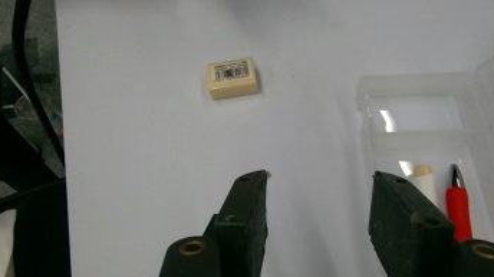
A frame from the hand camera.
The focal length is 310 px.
Operator: Width of the small tan eraser at (230, 75) greater than 1.6cm?
Robot: Yes
Operator: Please give distance of the red pen at (457, 197) from the small tan eraser at (230, 75). Answer in cm.
Robot: 15.8
